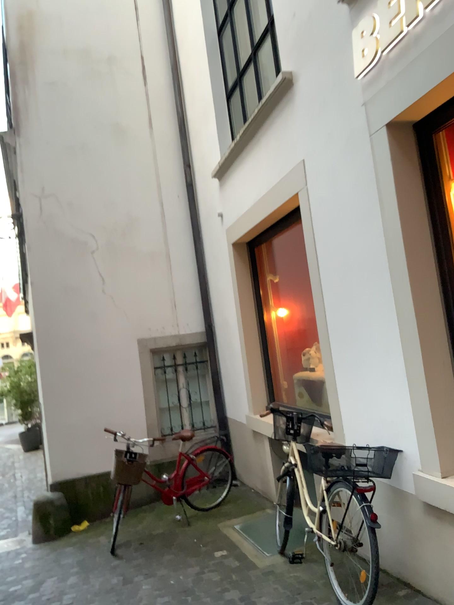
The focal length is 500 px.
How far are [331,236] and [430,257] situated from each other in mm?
857

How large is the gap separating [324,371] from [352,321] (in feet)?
1.86

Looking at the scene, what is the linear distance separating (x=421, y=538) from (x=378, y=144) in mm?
2247

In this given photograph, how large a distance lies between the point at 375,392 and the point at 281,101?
7.94 ft

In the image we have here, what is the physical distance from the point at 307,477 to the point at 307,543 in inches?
26.9

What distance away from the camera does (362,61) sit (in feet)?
9.65

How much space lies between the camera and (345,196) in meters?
3.28

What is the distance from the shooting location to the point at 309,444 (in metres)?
3.39

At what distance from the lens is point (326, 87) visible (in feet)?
11.0

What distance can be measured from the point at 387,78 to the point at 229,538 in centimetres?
383

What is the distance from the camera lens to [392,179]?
2.80 m

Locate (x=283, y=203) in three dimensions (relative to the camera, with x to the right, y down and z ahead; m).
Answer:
(0.48, -0.77, 4.20)

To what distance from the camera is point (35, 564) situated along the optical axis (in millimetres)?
4613

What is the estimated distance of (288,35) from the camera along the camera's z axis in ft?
12.4

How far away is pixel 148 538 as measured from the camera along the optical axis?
4848 millimetres

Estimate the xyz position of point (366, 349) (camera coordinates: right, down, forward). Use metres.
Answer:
(0.89, 0.34, 3.21)

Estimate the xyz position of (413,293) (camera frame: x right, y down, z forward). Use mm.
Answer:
(1029, -16, 2764)

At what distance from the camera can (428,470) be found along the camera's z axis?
2.76m
